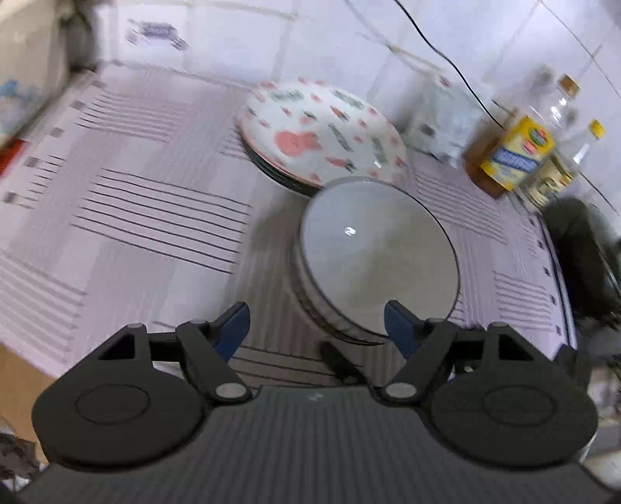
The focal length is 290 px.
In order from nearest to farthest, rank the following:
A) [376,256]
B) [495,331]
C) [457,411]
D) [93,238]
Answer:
[457,411]
[495,331]
[376,256]
[93,238]

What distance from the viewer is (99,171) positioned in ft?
0.820

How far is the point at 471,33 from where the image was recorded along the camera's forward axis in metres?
0.284

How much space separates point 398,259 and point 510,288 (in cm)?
28.7

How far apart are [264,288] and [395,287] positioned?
0.120 metres

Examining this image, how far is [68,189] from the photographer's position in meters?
0.228

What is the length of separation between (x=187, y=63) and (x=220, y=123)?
160 millimetres

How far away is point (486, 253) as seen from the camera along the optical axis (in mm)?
358

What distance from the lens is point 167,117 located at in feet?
1.038

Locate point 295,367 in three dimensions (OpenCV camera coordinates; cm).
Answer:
(-1.4, 10.4, 22.0)

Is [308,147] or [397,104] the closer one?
[308,147]

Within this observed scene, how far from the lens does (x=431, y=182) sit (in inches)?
15.64

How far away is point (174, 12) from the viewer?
11.44 inches

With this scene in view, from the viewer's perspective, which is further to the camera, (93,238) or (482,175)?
(482,175)

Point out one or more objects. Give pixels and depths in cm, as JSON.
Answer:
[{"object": "white cloth", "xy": [155, 217], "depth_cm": 24.8}]

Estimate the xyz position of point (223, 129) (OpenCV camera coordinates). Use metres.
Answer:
(-0.111, -0.137, 0.331)

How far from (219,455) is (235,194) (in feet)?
0.880

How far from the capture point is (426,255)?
0.578 feet
